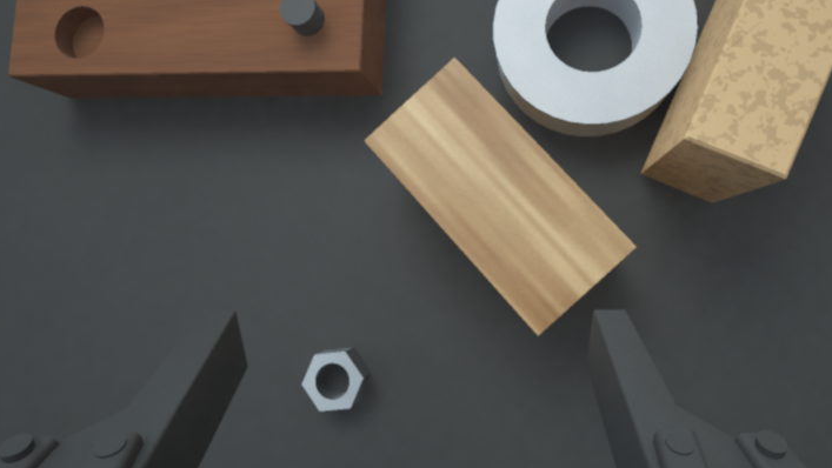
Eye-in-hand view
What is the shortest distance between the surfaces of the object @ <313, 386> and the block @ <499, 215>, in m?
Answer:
about 0.057 m
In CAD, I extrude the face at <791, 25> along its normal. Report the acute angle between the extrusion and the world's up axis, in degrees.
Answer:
about 0°
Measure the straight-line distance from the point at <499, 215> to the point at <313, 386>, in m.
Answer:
about 0.094 m
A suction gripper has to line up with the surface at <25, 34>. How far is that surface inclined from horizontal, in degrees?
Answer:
about 0°
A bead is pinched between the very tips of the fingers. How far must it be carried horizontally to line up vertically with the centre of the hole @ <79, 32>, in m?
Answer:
about 0.167 m
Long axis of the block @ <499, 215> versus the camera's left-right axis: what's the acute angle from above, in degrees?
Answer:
about 48°
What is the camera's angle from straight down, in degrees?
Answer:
about 12°
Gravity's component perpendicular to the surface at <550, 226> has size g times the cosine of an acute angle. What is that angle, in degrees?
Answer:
about 0°
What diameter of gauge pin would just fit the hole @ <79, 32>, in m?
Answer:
about 0.020 m
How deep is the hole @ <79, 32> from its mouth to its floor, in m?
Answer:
about 0.008 m
